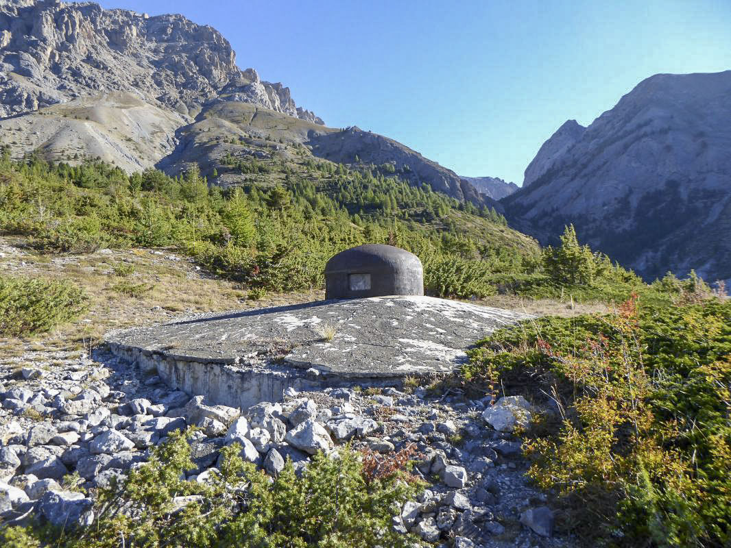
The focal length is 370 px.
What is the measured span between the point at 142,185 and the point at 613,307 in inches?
1912

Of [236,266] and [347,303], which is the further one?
[236,266]

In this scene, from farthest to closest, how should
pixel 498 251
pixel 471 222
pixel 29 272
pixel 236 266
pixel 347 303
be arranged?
pixel 471 222 → pixel 498 251 → pixel 236 266 → pixel 29 272 → pixel 347 303

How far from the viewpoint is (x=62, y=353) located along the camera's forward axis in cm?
788

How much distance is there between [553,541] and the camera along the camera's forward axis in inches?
102

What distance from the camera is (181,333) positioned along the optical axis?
27.9ft

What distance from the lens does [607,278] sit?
25.6 metres

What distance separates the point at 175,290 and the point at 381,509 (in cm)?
1572

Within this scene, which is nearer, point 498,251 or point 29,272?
point 29,272

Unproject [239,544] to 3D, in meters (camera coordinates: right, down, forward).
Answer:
(-0.79, 1.71, 2.31)

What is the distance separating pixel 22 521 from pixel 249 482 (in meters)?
1.51

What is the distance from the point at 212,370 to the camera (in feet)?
20.5

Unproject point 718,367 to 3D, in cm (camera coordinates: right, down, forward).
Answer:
(308, 82, 320)

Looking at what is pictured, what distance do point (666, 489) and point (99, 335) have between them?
36.7ft

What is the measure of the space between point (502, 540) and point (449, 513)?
0.41 metres

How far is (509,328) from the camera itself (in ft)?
25.4

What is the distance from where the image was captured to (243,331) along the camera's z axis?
26.7 ft

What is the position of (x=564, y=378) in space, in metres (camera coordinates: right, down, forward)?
(2.48, 1.30, 4.55)

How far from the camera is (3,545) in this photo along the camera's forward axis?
2076mm

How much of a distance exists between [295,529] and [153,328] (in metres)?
8.99

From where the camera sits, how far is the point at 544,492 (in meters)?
3.06

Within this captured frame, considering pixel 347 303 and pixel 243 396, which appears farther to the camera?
pixel 347 303

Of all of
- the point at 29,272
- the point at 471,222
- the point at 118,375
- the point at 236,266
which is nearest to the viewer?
the point at 118,375
